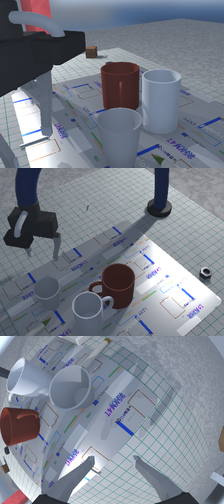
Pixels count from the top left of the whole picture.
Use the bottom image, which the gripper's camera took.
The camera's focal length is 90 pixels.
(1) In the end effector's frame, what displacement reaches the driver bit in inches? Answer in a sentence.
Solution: To touch the driver bit, the robot must shift its gripper 1.7 inches to the left, 2.2 inches down and 1.4 inches forward.
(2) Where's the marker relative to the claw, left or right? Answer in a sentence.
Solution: Relative to my fingers, the marker is on my left.
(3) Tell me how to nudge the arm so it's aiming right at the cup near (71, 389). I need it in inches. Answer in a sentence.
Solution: To face the cup near (71, 389) head-on, the hand should translate 3.3 inches to the left and 5.2 inches up.
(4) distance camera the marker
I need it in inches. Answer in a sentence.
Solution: In camera coordinates, the marker has a depth of 6.5 inches.
